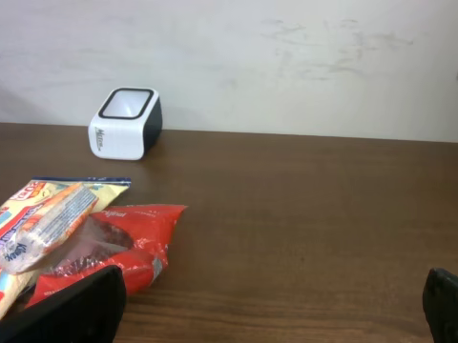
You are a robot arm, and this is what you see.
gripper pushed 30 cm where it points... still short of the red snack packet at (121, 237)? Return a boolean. False
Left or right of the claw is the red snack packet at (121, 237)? Left
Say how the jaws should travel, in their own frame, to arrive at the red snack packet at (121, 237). 14.7 cm left, 11.2 cm down, 17.1 cm forward
